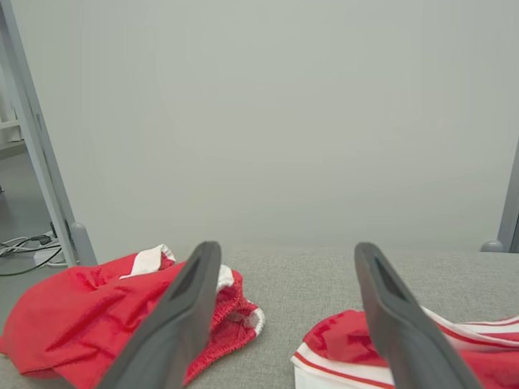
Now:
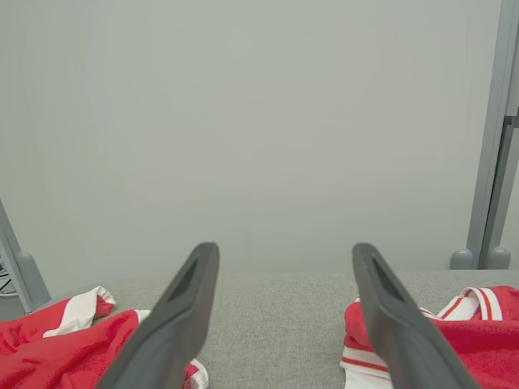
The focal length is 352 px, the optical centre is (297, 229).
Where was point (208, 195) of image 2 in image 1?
[250, 177]
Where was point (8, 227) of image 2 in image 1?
[64, 199]
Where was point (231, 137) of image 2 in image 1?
[275, 122]
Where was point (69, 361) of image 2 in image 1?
[153, 291]
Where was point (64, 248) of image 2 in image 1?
[114, 220]
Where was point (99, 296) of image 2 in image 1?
[162, 252]
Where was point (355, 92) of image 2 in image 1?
[397, 82]
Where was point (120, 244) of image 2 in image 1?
[166, 219]
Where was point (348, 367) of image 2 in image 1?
hidden
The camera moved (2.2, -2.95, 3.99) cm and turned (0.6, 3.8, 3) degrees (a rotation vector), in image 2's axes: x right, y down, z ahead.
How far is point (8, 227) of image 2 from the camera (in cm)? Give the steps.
In image 1: (64, 199)
Lens distortion: too large to triangulate
Depth ≈ 79.6 cm
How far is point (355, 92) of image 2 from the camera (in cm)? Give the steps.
In image 1: (397, 82)
Lens distortion: small
Without the rotation = (397, 82) rotated by (-0.6, -3.8, -3) degrees = (364, 84)
Disparity in x = 364 − 355 = 9 px, too small to triangulate
Depth ≈ 57.9 cm
